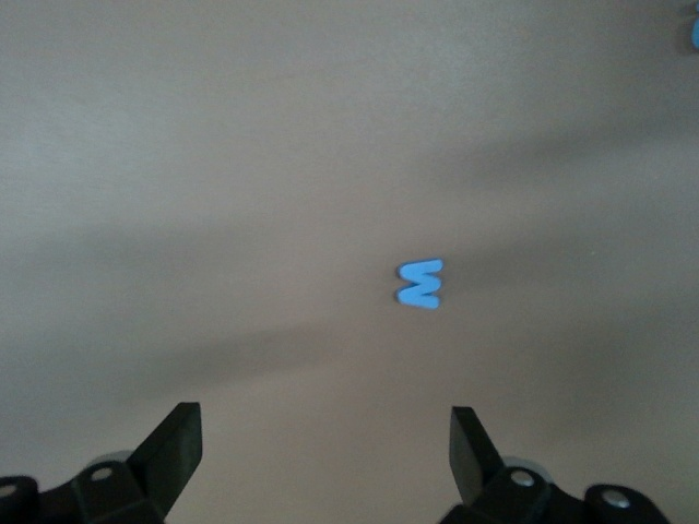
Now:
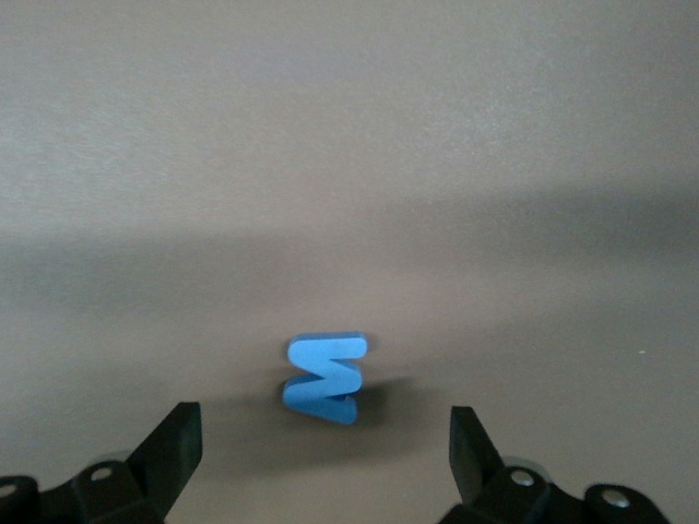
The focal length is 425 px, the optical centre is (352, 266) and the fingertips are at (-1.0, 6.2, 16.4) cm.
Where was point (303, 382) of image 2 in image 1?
[407, 288]
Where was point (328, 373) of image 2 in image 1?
[422, 281]
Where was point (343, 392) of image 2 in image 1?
[431, 290]
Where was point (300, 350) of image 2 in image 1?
[407, 270]
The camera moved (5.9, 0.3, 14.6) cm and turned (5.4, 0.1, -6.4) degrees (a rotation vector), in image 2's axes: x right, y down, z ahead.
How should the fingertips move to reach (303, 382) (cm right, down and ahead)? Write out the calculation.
In image 1: (407, 288)
Lens distortion: small
With the camera's turn undone = (407, 288) rotated by (-5.4, -0.1, 6.4) degrees = (402, 334)
Disparity in x = 402 - 303 = 99 px
Pixels from centre = 402 - 352 = 50 px
Depth = (focal length * move right - pixels from centre * move ahead) / disparity = (425 * 5.9 - 50 * 14.6) / 99 = (2507.5 - 730) / 99 = 1777.5 / 99 = 18.0 cm
Right of the camera = (x - centre x) * depth / focal length = (303 - 352) * 18.0 / 425 = -2.1 cm
Down from the camera = (y - centre y) * depth / focal length = (382 - 266) * 18.0 / 425 = 4.9 cm
From the fingertips = (right, down, depth) - fingertips = (-2.1, 4.9, 18.0) - (-1.0, 6.2, 16.4) = (-1.1, -1.3, 1.6) cm
If I closed now, would that point be between the fingertips? no
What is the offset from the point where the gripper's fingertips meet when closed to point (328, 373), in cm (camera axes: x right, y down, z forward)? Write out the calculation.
In image 1: (422, 281)
Lens distortion: small
With the camera's turn undone = (422, 281) rotated by (-5.4, -0.1, 6.4) degrees = (417, 329)
Disparity in x = 417 - 328 = 89 px
Pixels from centre = 417 - 352 = 65 px
Depth = (focal length * move right - pixels from centre * move ahead) / disparity = (425 * 5.9 - 65 * 14.6) / 89 = (2507.5 - 949) / 89 = 1558.5 / 89 = 17.5 cm
Right of the camera = (x - centre x) * depth / focal length = (328 - 352) * 17.5 / 425 = -1.0 cm
Down from the camera = (y - centre y) * depth / focal length = (373 - 266) * 17.5 / 425 = 4.4 cm
From the fingertips = (right, down, depth) - fingertips = (-1.0, 4.4, 17.5) - (-1.0, 6.2, 16.4) = (0.0, -1.8, 1.1) cm
If I closed now, would that point be between the fingertips? maybe
